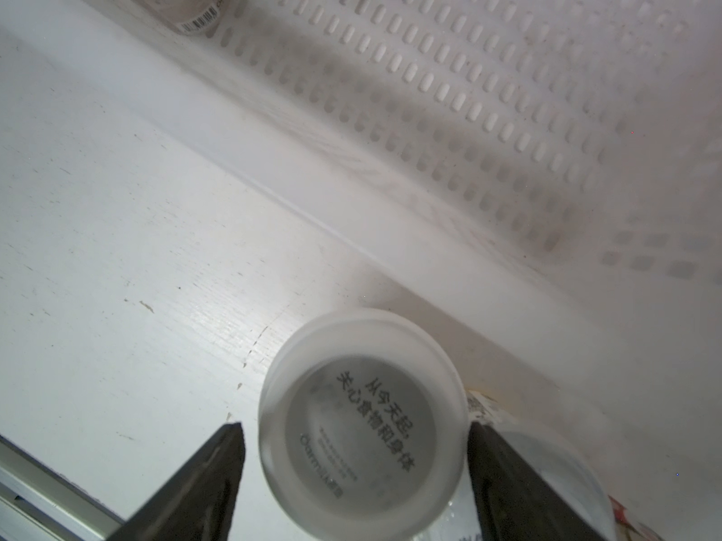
i need the depth for point (106, 464)
Tell me briefly.
Depth: 17.9 centimetres.
From this vantage point, how far off is point (623, 105)? Tell me briefly.
Estimated at 15.8 centimetres.
Camera-to-point (96, 307) range? Tell me briefly.
17.5 centimetres from the camera.
Find the distance between point (303, 149) and the camera. Tell me briefly.
6.3 centimetres.
